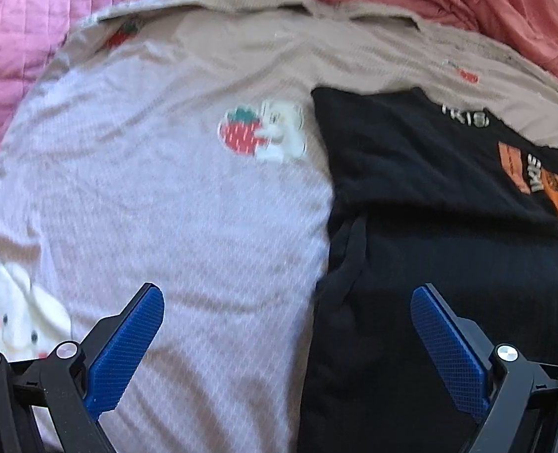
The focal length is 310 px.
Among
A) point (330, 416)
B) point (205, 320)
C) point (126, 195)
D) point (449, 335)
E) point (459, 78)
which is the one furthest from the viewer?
point (459, 78)

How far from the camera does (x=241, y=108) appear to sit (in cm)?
30.9

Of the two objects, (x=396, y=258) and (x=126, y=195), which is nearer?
(x=396, y=258)

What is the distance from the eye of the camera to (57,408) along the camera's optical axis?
4.7 centimetres

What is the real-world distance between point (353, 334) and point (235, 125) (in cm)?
22.5

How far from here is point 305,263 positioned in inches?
8.54

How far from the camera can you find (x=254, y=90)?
326mm

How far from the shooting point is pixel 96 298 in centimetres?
18.4

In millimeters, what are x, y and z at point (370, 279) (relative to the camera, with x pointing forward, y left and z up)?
(195, -60, -36)

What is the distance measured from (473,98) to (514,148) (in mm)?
120

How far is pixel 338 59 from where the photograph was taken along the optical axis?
371mm

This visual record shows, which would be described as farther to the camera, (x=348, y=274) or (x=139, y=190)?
(x=139, y=190)

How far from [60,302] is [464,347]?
0.235m

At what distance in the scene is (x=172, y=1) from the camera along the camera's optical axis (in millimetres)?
355

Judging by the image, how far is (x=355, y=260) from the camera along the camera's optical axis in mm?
201

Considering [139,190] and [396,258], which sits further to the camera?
[139,190]

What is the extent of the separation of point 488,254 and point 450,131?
163 millimetres

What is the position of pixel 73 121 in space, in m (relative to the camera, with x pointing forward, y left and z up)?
(0.273, 0.232, 0.113)

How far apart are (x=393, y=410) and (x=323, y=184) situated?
189 millimetres

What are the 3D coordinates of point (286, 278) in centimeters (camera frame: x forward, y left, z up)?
(20.9, -0.5, -3.6)

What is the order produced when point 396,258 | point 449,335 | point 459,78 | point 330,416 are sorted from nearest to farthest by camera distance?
point 449,335
point 330,416
point 396,258
point 459,78

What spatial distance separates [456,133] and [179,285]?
1.107 ft

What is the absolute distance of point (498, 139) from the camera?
12.92 inches
